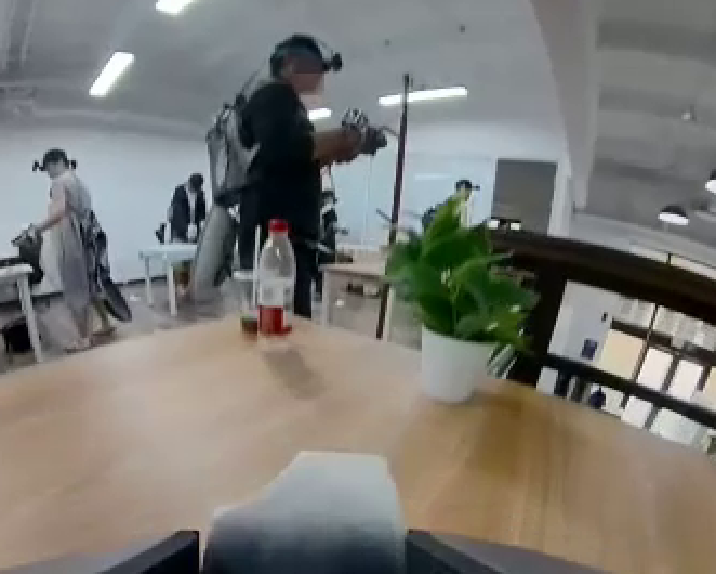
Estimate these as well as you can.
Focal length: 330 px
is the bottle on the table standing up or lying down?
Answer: standing upright
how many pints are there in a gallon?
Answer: there are 8 pints in a gallon.
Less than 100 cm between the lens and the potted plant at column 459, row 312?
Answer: yes
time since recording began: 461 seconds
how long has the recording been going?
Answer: 461 seconds
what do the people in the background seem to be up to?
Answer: working with handheld gear at tables
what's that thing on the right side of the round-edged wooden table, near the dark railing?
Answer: it's a green leafy plant in a white pot.
